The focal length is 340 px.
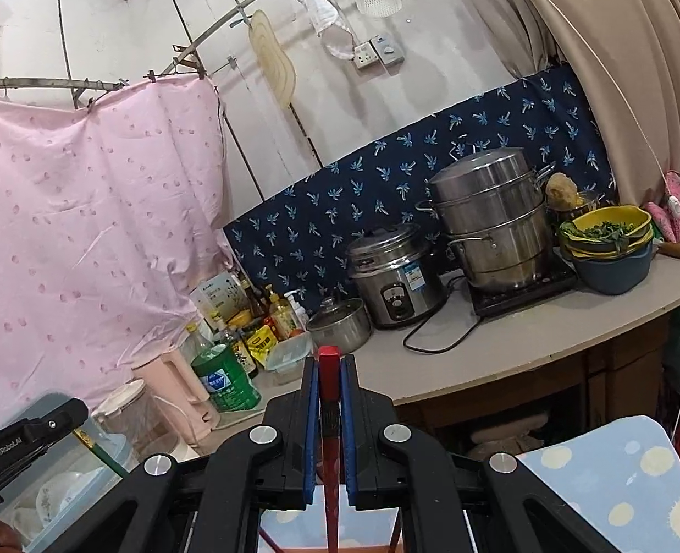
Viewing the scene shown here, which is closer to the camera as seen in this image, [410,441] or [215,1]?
[410,441]

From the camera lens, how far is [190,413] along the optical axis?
731mm

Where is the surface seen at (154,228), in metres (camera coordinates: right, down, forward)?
(-0.625, -0.165, 1.026)

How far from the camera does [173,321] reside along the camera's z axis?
99.5cm

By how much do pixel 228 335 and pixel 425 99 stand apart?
3.484ft

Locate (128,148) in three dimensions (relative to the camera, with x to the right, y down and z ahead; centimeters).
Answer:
(-72.4, -44.8, 95.4)

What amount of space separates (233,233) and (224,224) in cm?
6.5

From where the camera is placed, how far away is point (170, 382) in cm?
71.3

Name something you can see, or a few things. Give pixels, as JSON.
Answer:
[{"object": "red chopstick", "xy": [330, 492]}, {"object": "blue spotted tablecloth", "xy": [620, 498]}]

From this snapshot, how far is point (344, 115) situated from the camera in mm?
1170

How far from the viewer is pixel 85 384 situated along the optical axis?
62.2cm

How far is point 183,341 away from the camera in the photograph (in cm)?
101.7

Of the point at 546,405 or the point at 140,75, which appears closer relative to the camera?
the point at 546,405

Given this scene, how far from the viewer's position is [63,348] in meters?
0.601

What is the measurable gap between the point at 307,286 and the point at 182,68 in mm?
1088

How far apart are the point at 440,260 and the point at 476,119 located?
0.503 metres

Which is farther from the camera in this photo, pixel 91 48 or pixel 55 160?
pixel 91 48

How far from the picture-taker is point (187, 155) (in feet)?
3.736
